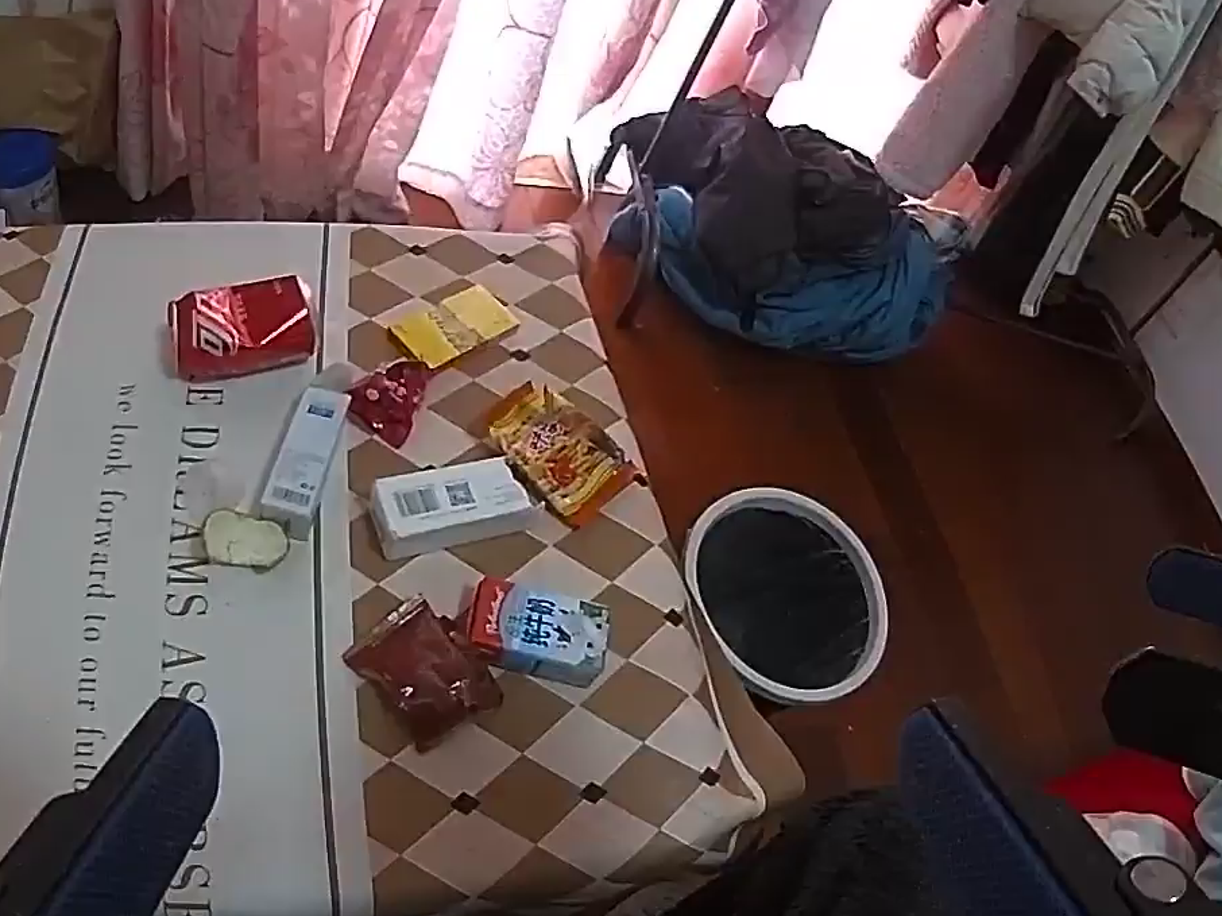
where is the brown wrapper seen at (420, 669) relative to the milk carton seen at (545, 627) in camera left/right, up/down, forward/back terms? (in cm) A rough figure will do. Positive means right and down and forward.
-8, 2, -2
Hey, can you tell me if the milk carton seen at (545, 627) is narrower than 3 centimetres? (yes/no)
No.
